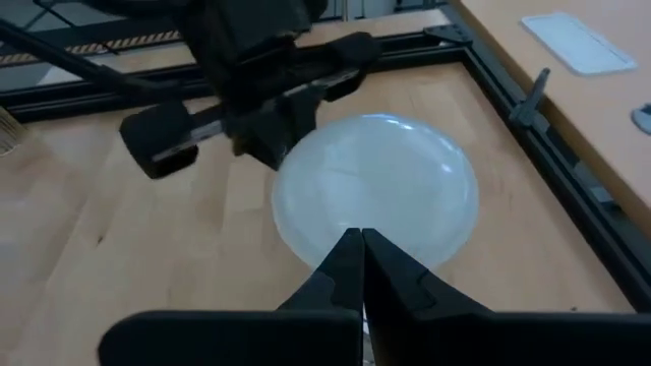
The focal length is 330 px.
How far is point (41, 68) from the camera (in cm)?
60.2
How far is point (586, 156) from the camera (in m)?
0.37
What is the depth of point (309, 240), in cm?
13.8
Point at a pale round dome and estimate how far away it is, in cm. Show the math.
Position in the image: (376, 173)
Edge pixels: (273, 191), (477, 191)
Apparent size = 477 − 273 = 204 px
Actual size ≈ 8.9 cm
Distance = focal length × actual size / apparent size = 330 × 8.9 / 204 = 14.4 cm
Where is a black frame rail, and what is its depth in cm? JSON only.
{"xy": [446, 44], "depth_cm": 50.8}
